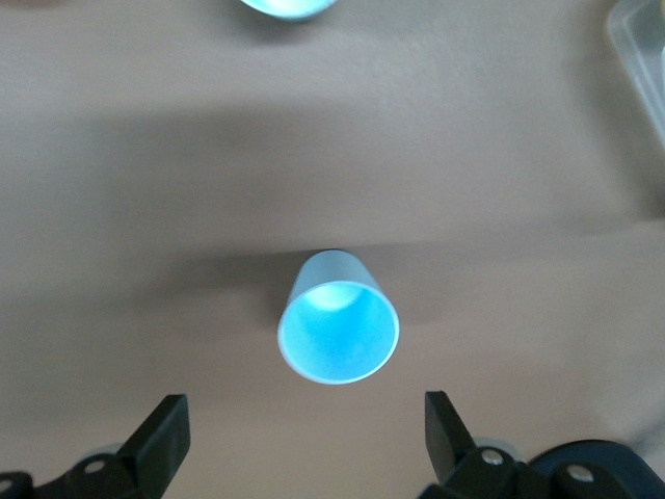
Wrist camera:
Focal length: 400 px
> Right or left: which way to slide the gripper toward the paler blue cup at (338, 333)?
The paler blue cup at (338, 333)? right.
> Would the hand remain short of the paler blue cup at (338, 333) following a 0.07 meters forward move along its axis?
Yep
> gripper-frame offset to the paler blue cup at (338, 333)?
It's 0.015 meters right, 0.021 meters down and 0.146 meters forward in the gripper's frame.
